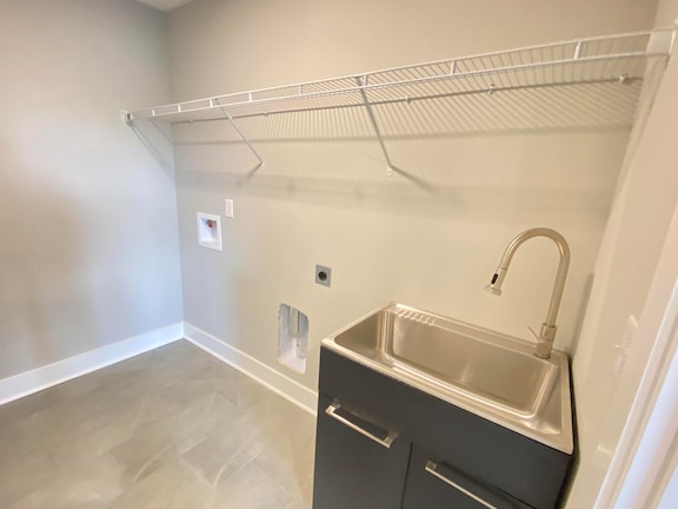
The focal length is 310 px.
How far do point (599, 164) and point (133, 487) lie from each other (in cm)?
243

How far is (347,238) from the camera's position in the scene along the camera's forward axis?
67.5 inches

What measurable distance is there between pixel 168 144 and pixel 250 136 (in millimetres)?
932

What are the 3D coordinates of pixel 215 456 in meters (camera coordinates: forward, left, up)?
(1.71, 0.68, -1.12)

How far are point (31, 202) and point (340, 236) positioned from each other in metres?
1.92

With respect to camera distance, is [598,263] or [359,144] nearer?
[598,263]

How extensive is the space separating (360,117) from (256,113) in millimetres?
728

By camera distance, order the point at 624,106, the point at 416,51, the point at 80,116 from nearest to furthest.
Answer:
the point at 624,106 → the point at 416,51 → the point at 80,116

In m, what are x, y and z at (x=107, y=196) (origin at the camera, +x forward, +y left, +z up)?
(2.28, 1.64, 0.41)

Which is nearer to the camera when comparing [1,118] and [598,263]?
[598,263]

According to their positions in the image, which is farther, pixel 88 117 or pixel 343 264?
pixel 88 117

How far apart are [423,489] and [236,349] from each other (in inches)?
74.6

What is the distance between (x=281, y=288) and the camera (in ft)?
6.87

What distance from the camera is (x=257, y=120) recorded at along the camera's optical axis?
198 centimetres

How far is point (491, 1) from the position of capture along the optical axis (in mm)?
1165

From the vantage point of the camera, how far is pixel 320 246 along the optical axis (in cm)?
183

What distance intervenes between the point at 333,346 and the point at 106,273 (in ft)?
6.96

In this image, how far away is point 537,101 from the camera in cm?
112

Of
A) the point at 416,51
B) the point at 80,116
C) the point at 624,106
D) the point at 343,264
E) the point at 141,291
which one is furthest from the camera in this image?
the point at 141,291

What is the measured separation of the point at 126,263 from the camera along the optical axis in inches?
97.1

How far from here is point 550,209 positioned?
1.15m

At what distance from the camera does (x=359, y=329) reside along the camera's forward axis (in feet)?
4.41

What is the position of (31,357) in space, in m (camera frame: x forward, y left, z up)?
(2.13, 2.05, -0.69)
